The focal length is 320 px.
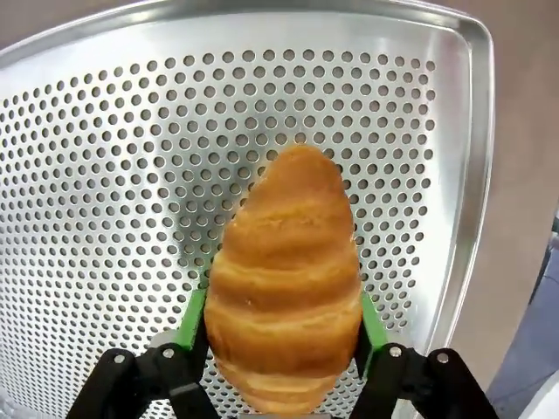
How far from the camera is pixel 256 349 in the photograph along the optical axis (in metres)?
0.10

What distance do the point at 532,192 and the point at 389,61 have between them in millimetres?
120

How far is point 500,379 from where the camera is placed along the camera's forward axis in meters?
1.52

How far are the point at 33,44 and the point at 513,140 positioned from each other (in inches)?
9.85

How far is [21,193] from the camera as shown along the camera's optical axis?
0.422ft

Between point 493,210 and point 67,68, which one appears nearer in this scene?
point 67,68

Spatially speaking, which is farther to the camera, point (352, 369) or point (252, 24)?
point (352, 369)

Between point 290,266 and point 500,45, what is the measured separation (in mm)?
154

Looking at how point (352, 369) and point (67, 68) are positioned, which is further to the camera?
point (352, 369)

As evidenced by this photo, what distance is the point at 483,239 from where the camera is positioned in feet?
0.51

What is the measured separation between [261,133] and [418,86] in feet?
0.24

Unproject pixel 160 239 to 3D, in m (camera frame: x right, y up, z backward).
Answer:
(-0.057, -0.011, -0.143)

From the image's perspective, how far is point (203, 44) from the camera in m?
0.11

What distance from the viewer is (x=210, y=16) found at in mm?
110

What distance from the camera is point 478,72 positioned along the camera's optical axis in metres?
0.12

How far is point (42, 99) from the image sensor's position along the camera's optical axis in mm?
114

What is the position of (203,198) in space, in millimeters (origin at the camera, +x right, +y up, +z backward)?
(-34, 8, -137)
